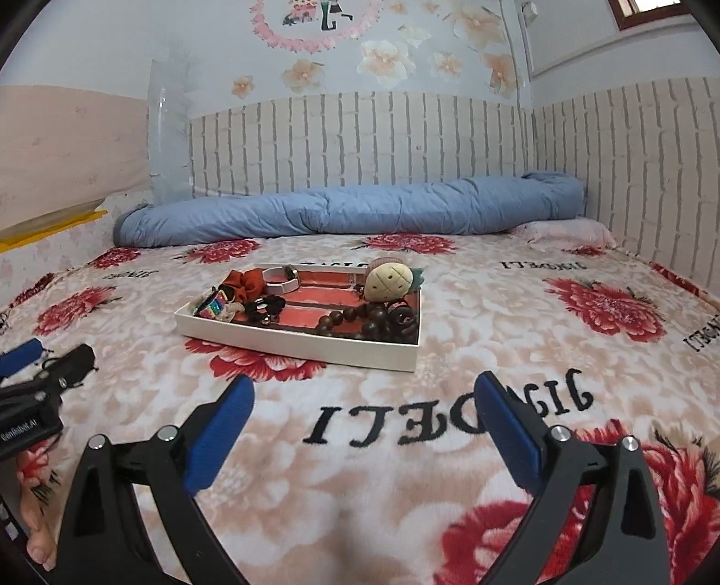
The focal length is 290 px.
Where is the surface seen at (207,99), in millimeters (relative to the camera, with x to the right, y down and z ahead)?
(-809, -1019, 1100)

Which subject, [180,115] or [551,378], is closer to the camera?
[551,378]

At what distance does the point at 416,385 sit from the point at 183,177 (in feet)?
5.18

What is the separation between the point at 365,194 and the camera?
3.232ft

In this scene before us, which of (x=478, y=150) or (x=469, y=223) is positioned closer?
(x=469, y=223)

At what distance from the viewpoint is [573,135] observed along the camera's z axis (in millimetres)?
843

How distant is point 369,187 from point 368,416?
958 millimetres

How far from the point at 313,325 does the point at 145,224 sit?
1.06 m

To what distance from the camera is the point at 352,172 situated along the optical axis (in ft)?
4.20

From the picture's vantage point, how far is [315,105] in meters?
1.15

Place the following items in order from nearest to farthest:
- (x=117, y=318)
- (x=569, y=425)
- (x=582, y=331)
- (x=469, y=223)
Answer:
1. (x=569, y=425)
2. (x=582, y=331)
3. (x=117, y=318)
4. (x=469, y=223)

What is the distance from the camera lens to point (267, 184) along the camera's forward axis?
4.265 feet

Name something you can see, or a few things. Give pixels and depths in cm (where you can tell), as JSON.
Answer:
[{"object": "white bangle", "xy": [281, 276]}, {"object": "rust-red scrunchie", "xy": [244, 285], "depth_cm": 44.2}, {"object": "rolled blue quilt", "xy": [343, 213], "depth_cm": 92.8}]

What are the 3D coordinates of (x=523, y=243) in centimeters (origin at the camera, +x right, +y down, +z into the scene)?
(53.7, -16.1, 82.1)

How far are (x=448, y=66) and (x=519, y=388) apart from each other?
4.882 feet

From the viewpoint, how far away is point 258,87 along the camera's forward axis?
3.599ft

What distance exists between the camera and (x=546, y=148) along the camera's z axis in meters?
1.07

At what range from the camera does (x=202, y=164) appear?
1.24m
